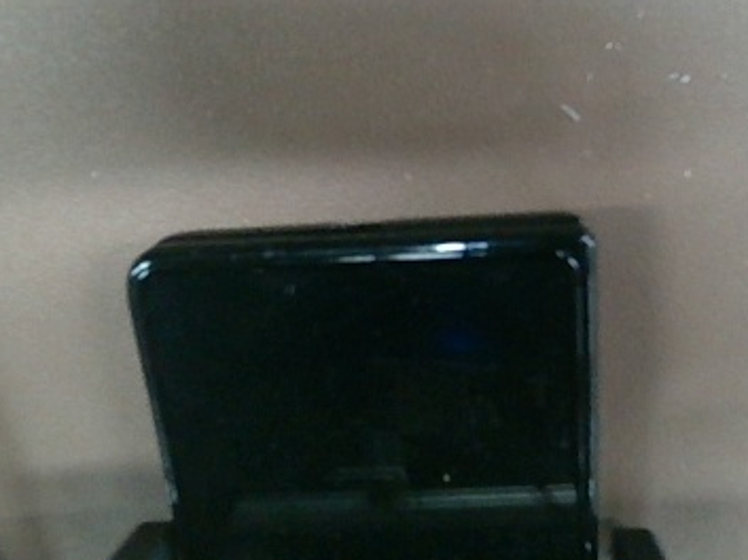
Prompt: Say the move that gets the fingers lined up with the phone located at [371, 446]. (Unit: centimeters)
Response: 0.3 cm left, 3.4 cm up

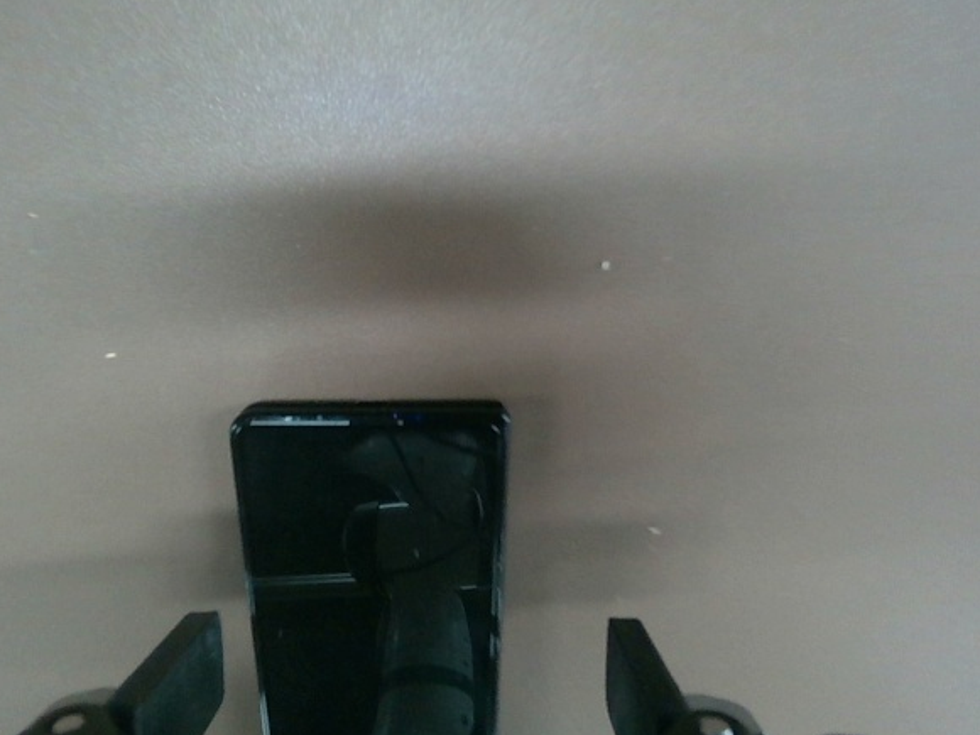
Prompt: Say the move that gets the fingers lined up with the phone located at [372, 578]. (Unit: centimeters)
Response: 1.4 cm left, 0.8 cm up

